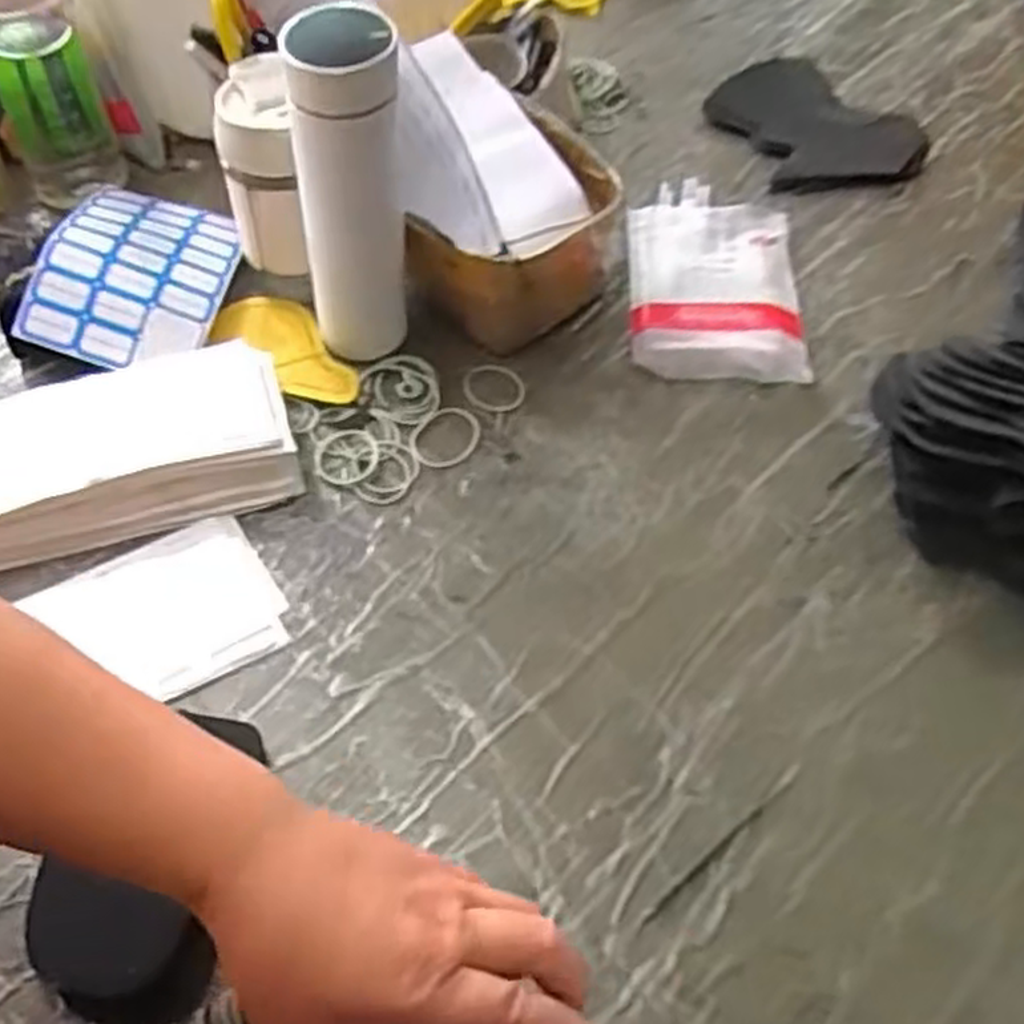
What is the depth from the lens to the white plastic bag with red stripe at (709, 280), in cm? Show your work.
Edge pixels: (693, 177), (693, 380)
Physical size across the view ~ 15.0 cm
Apparent size = 380 - 177 = 203 px
Focal length ~ 970 px
Depth = focal length * physical size / apparent size = 970 * 15.0 / 203 = 71.7 cm
